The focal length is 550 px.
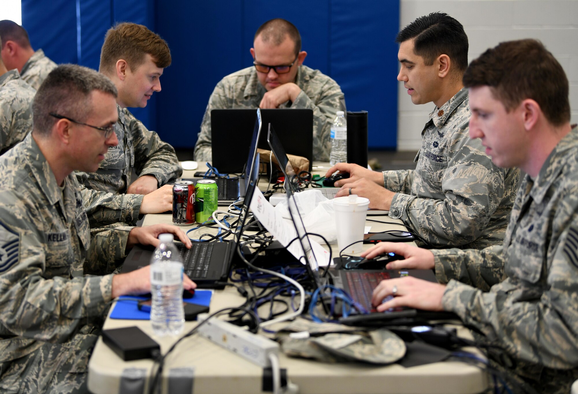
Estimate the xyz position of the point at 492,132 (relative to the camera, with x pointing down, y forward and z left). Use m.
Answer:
(-0.14, 1.22, -0.45)

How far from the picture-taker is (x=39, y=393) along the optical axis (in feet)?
4.32

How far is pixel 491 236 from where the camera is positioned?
1910mm

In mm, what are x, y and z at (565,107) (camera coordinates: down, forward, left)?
(-193, 1183, -597)

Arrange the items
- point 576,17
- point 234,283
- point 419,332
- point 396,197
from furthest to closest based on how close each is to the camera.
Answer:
1. point 576,17
2. point 396,197
3. point 234,283
4. point 419,332

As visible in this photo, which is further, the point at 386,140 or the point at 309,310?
the point at 386,140

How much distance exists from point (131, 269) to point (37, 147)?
39 cm

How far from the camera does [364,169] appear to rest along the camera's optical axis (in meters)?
2.41

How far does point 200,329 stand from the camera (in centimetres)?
107

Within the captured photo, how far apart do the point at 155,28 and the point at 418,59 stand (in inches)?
139

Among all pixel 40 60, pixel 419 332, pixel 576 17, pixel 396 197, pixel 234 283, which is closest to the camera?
pixel 419 332

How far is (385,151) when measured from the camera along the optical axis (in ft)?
17.5

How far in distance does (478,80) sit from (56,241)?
109cm

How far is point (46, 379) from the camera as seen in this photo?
52.4 inches

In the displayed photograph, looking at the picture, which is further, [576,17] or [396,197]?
[576,17]

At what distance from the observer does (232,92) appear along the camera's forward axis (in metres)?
3.40

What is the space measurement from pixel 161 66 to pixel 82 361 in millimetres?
1455

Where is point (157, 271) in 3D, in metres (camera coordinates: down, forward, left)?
(0.15, 1.06, 0.25)

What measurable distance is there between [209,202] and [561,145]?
113 centimetres

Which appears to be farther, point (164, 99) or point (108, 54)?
point (164, 99)

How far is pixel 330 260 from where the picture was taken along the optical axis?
1.36 metres

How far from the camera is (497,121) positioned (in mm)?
1208

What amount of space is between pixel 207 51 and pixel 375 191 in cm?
342
